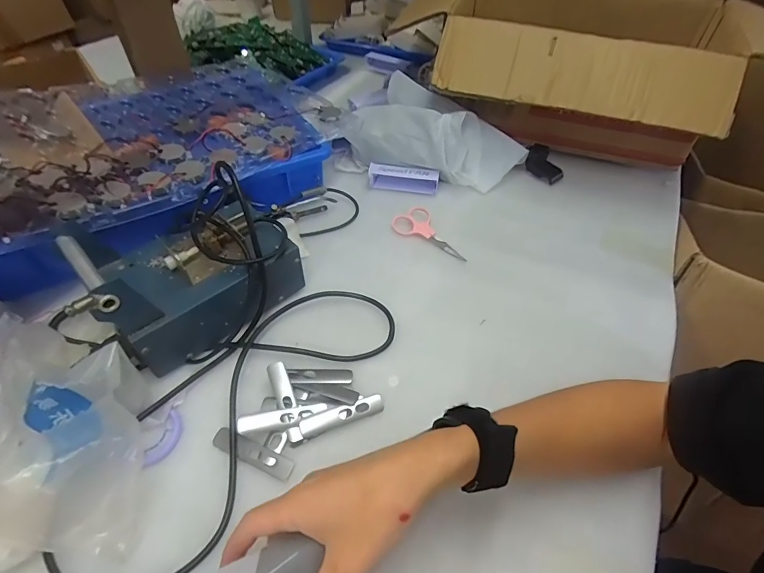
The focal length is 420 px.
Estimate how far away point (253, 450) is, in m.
0.37
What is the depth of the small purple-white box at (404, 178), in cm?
61.5
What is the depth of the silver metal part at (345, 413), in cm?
39.1
